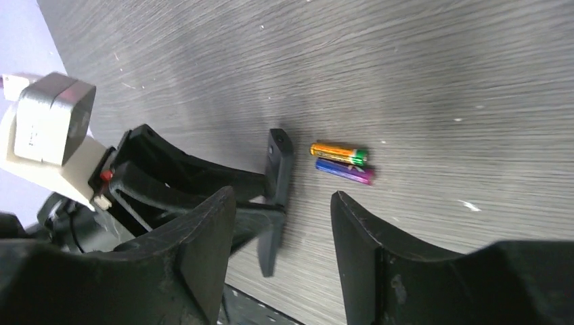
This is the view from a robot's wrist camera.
Prompt: How much farther away does the spot at pixel column 300, row 150 sit than the spot at pixel column 323, row 17? No need to be exact.
Response: 2 inches

Prompt: Please report how much more distance separates the camera from the spot at pixel column 101, row 28 than from the spot at pixel column 403, row 31. No need to be exact.
Response: 9 inches

Prompt: For my depth test, please say which of the spot at pixel column 58, row 156 and the spot at pixel column 302, row 204 is the farther object.
Response: The spot at pixel column 302, row 204

Prompt: The spot at pixel column 453, row 230: less than 4 inches from camera?
Response: Nope

